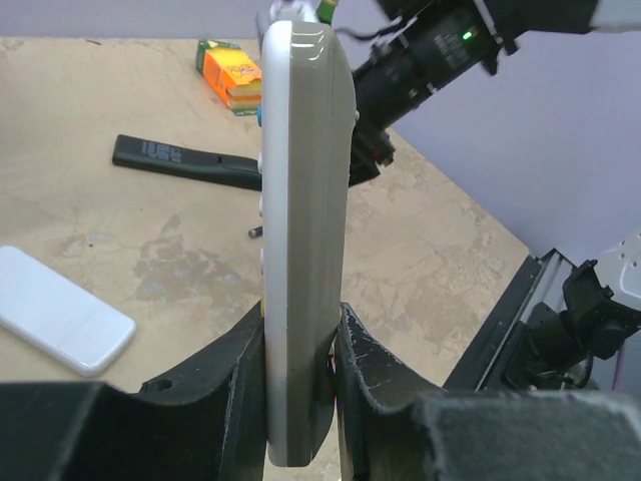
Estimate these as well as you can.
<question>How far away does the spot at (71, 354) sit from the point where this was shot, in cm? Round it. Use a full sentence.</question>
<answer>Along the camera's viewing axis, the spot at (71, 354) is 29 cm out.</answer>
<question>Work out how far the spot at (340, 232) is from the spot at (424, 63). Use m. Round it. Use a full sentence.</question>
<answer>As the crow flies, the spot at (340, 232) to the spot at (424, 63) is 0.25 m.</answer>
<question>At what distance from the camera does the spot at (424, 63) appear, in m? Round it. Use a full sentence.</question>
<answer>In this image, the depth of the spot at (424, 63) is roughly 0.30 m.</answer>
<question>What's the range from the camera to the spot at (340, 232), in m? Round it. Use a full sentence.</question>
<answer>From the lens, the spot at (340, 232) is about 0.10 m away.</answer>
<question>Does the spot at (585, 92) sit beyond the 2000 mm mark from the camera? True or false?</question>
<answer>false</answer>
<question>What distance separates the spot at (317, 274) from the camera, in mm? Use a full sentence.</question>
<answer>In this image, the depth of the spot at (317, 274) is roughly 98 mm.</answer>
